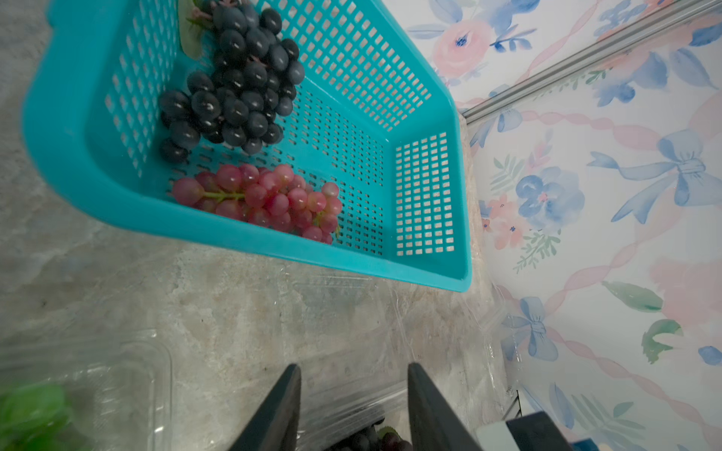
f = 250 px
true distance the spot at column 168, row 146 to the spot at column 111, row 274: 0.088 m
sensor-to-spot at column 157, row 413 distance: 0.166 m
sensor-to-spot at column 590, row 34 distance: 0.542 m
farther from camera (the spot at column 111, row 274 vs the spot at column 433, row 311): The spot at column 433, row 311
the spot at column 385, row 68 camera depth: 0.308 m
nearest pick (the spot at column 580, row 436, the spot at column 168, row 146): The spot at column 168, row 146
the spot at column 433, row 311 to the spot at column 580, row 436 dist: 0.491 m
